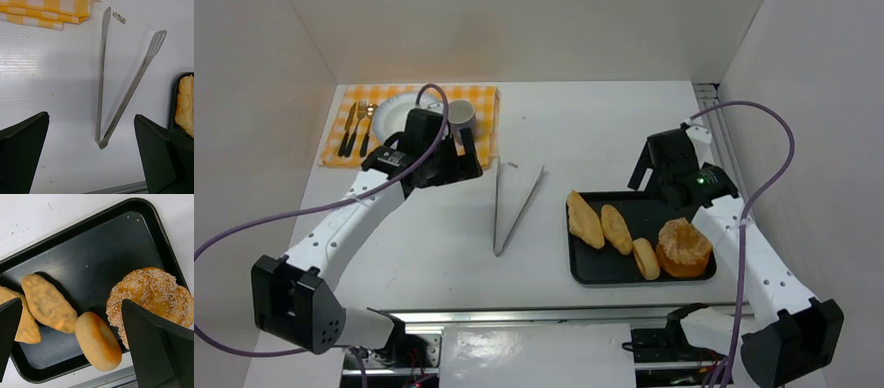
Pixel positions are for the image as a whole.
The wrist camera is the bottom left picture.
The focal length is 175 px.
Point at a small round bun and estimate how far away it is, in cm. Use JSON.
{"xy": [98, 341], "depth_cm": 26.0}
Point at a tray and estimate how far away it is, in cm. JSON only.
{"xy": [109, 250], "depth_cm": 31.2}
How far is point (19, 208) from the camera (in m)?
0.319
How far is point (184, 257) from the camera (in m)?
0.304
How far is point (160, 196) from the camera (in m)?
0.296
